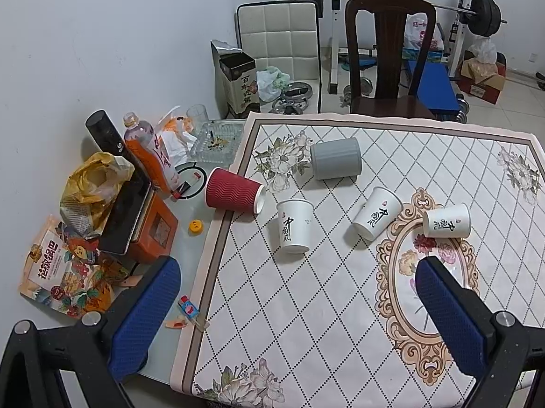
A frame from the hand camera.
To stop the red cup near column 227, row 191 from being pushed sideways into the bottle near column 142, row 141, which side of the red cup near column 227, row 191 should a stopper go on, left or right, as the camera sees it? Left.
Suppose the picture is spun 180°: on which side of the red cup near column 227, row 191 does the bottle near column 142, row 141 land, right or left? Right.
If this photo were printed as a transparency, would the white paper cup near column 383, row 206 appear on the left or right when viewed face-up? Right.
